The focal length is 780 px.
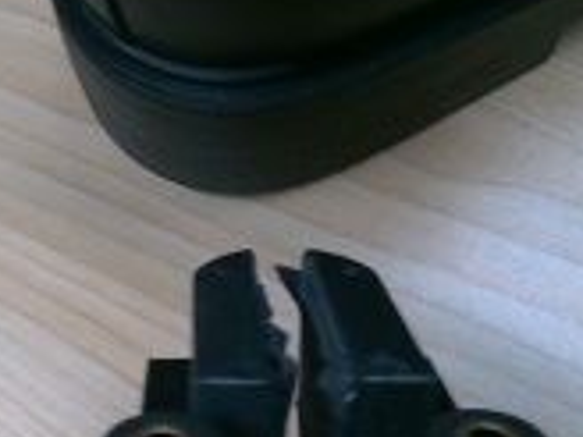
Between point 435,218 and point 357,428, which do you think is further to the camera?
point 435,218

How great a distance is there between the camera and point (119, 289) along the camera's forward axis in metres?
0.154

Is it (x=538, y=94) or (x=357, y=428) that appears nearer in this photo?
(x=357, y=428)

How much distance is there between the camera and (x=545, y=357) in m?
0.145

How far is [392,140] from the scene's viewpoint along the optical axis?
6.29 inches

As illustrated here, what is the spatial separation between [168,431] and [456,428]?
0.087ft

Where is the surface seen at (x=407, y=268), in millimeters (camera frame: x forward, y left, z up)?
(153, -22, -10)

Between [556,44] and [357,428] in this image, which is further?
[556,44]

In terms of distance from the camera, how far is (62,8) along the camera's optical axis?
138mm

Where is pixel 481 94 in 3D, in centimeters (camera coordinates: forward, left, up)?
(16.5, -3.9, 2.5)

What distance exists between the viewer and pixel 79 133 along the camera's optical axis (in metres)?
0.169

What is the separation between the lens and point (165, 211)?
0.527 ft

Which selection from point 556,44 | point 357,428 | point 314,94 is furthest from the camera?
point 556,44

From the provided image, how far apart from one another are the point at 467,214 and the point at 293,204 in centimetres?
3.4

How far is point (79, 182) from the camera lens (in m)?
0.164

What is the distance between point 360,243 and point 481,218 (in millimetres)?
24

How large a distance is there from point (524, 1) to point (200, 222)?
2.88 inches

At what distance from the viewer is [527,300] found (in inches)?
5.89

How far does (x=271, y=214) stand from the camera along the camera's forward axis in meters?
0.159

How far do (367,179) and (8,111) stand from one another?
0.082 meters

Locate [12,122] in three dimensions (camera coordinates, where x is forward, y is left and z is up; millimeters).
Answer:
(171, 63, 22)

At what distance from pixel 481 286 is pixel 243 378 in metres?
0.086

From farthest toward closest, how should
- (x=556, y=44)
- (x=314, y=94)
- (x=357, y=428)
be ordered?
(x=556, y=44)
(x=314, y=94)
(x=357, y=428)
